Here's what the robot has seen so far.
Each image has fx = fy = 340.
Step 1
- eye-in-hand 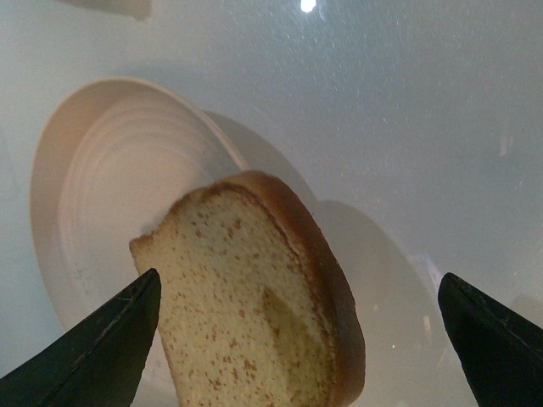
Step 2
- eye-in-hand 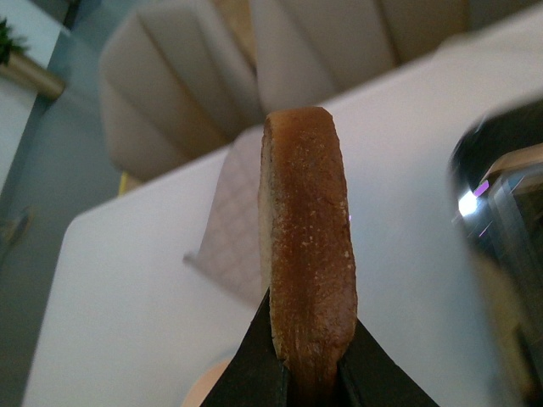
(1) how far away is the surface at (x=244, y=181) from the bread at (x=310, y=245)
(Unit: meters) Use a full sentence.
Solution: As the crow flies, the bread at (x=310, y=245) to the surface at (x=244, y=181) is 0.47 m.
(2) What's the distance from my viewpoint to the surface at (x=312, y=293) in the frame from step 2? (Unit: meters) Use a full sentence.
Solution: The surface at (x=312, y=293) in the frame from step 2 has a depth from the camera of 0.07 m.
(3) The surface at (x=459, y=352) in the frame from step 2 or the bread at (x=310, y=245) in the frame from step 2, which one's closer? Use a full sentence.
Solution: Out of the bread at (x=310, y=245) in the frame from step 2 and the surface at (x=459, y=352) in the frame from step 2, closest to the camera is the bread at (x=310, y=245) in the frame from step 2.
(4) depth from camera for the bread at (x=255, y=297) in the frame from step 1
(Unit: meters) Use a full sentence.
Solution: Seen from the camera, the bread at (x=255, y=297) in the frame from step 1 lies at a depth of 0.14 m.
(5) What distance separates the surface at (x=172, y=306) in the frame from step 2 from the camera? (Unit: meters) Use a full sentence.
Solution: From where the picture was taken, the surface at (x=172, y=306) in the frame from step 2 is about 0.56 m away.
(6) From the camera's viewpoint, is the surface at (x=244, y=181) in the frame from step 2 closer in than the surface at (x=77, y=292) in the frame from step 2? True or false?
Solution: True
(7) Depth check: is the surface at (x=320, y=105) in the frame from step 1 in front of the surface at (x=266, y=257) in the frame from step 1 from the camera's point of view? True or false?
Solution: False
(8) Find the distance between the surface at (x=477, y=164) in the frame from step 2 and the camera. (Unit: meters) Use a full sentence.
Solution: Seen from the camera, the surface at (x=477, y=164) in the frame from step 2 lies at a depth of 0.21 m.
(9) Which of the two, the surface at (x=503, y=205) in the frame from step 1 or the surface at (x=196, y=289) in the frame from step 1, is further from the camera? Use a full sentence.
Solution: Of the surface at (x=503, y=205) in the frame from step 1 and the surface at (x=196, y=289) in the frame from step 1, the more distant from the viewpoint is the surface at (x=196, y=289) in the frame from step 1.
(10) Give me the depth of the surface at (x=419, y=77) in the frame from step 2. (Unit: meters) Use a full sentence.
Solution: The distance between the lens and the surface at (x=419, y=77) in the frame from step 2 is 0.48 m.
